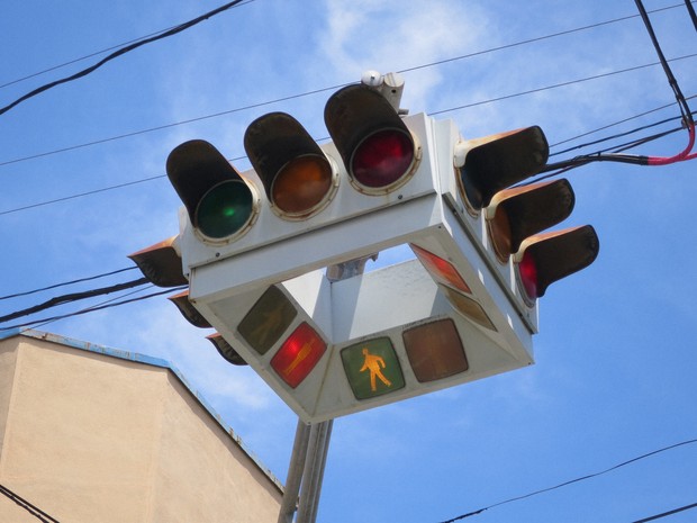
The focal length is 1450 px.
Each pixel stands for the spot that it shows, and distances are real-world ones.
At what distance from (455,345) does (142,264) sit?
142 centimetres

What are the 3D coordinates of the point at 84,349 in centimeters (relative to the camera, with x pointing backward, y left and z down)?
(-1223, 222, 74)

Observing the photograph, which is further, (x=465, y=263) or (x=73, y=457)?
(x=73, y=457)

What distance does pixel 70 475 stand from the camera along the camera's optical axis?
1167 cm

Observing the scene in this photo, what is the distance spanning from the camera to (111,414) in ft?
39.9

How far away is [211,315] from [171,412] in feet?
21.8

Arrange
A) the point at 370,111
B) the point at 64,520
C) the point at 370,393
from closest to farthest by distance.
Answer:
1. the point at 370,111
2. the point at 370,393
3. the point at 64,520

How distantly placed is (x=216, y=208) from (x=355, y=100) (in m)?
0.85

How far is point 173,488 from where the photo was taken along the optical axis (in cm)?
1219

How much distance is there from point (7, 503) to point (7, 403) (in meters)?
0.80

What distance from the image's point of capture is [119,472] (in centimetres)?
1191

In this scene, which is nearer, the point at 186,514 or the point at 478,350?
the point at 478,350

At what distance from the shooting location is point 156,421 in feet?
40.3

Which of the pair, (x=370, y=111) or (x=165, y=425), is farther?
(x=165, y=425)

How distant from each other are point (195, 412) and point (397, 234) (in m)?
7.63

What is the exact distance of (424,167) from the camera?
5484mm

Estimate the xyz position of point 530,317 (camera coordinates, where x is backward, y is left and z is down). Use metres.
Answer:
(-6.18, -0.77, 0.24)

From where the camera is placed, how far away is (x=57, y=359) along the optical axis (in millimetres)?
12055

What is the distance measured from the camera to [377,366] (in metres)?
6.57

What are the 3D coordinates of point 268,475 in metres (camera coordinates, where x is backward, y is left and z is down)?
(-13.38, 0.74, 1.97)

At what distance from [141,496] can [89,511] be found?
19.2 inches

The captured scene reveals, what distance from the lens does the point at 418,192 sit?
5.42 metres

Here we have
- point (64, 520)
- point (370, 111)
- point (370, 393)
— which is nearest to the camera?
point (370, 111)
